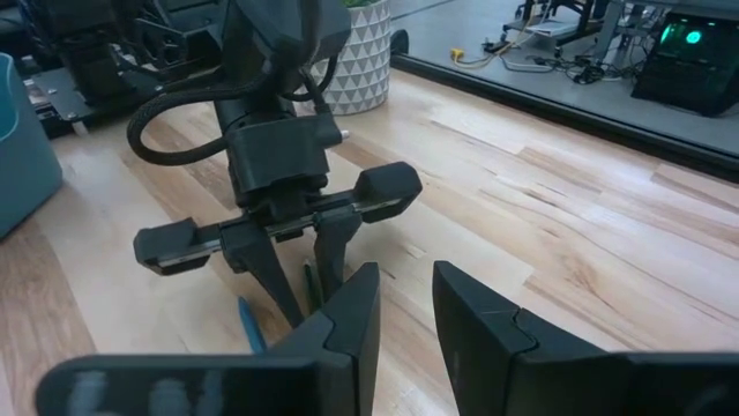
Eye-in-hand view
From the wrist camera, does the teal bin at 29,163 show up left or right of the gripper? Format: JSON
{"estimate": "left"}
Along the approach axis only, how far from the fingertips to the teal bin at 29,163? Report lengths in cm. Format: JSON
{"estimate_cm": 23.6}
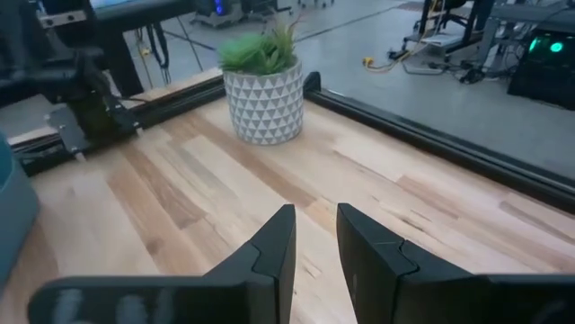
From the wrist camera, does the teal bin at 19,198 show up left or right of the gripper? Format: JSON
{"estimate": "left"}
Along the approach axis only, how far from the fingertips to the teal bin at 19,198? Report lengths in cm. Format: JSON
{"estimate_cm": 23.1}
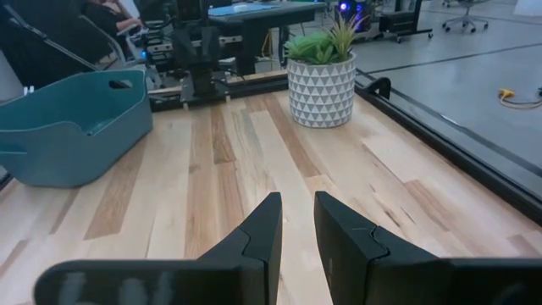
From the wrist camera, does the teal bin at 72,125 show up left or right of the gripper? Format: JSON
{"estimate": "left"}
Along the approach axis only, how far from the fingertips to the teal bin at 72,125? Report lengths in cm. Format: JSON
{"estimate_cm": 29.2}
